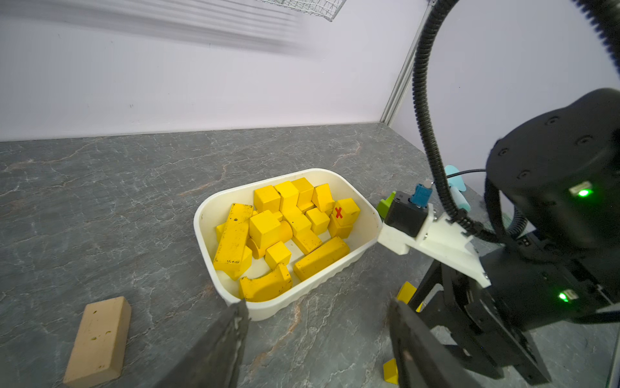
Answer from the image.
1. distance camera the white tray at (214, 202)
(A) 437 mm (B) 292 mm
B
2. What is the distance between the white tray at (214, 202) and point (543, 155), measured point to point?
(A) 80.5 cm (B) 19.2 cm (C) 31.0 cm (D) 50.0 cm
C
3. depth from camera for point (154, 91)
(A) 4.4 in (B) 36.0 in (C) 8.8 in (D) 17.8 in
D
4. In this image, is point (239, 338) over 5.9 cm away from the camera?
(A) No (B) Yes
B
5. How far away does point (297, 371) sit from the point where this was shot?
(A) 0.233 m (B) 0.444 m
A
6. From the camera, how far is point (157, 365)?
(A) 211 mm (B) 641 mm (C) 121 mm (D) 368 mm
A
